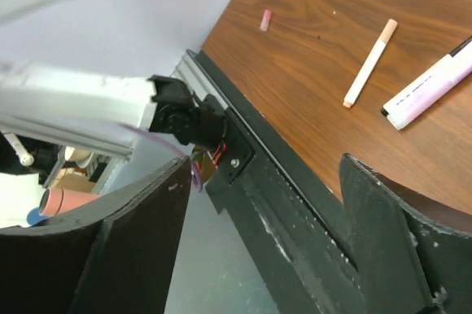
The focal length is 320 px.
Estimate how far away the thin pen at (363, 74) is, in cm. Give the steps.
Real size ≈ 12.4 cm
Endpoints: (345, 107), (394, 19)
Apparent size = √((394 − 345)² + (107 − 19)²) = 101 px
Distance = focal length × real size / apparent size = 320 × 12.4 / 101 = 39.3 cm
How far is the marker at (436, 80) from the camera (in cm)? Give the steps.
Real size ≈ 3.3 cm
Endpoints: (427, 69), (446, 92)
Apparent size = √((446 − 427)² + (92 − 69)²) = 30 px
Distance = focal length × real size / apparent size = 320 × 3.3 / 30 = 35.2 cm
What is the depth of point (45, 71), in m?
0.404
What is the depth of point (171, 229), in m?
0.120
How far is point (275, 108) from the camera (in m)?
0.508
